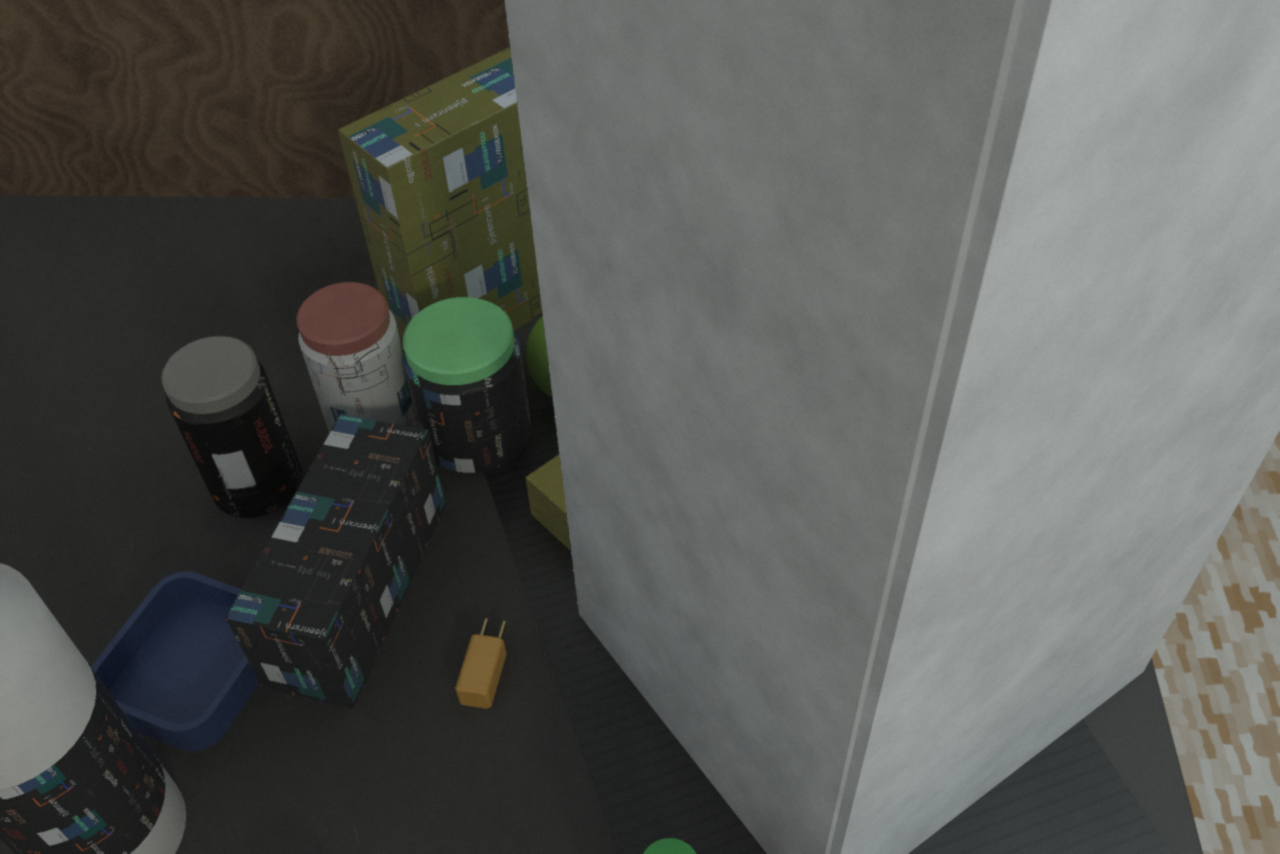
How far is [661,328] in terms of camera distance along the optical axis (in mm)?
514

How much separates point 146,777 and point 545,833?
23.7cm

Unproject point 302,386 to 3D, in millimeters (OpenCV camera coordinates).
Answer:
(-280, -34, 1002)

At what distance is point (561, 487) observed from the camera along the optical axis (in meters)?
0.864

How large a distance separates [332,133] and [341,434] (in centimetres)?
38.8

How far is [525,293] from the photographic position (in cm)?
102.0

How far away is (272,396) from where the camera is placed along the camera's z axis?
86.2 cm

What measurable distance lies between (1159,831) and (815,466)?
441 millimetres

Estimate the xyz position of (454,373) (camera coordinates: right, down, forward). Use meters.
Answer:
(-0.130, -0.038, 0.849)

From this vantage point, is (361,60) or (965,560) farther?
(361,60)

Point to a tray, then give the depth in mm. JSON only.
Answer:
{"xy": [179, 663], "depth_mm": 828}

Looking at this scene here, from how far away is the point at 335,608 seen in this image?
0.753m

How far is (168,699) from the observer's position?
0.810 meters

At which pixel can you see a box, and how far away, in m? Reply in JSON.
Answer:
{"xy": [447, 195], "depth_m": 0.896}

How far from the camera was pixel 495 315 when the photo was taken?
0.885 meters

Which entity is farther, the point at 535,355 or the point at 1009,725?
the point at 535,355

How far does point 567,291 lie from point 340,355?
0.314 m

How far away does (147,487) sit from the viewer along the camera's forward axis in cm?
93.5
